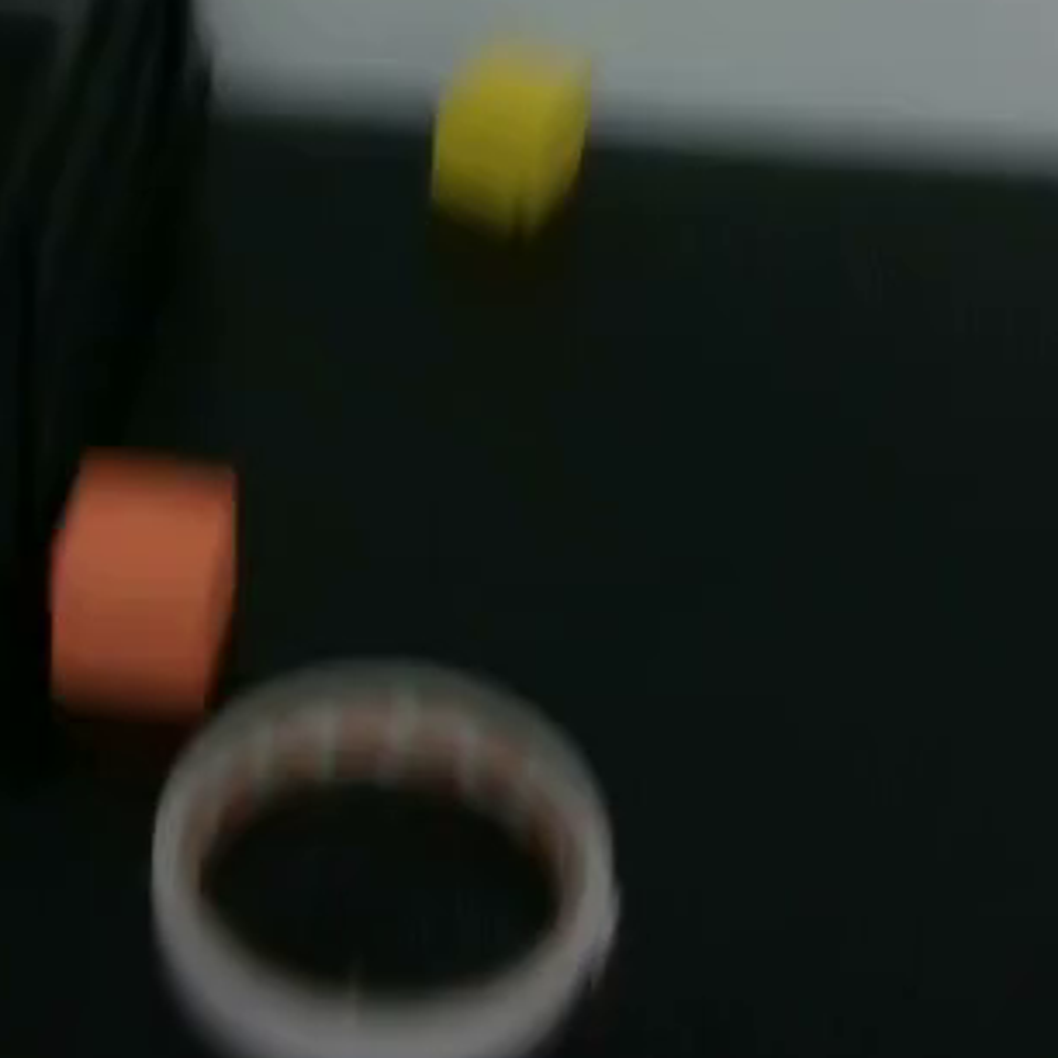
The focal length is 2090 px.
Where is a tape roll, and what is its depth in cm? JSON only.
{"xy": [350, 720], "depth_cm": 47.6}
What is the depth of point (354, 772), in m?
0.48
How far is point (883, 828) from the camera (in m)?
0.48
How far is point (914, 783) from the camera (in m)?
0.50
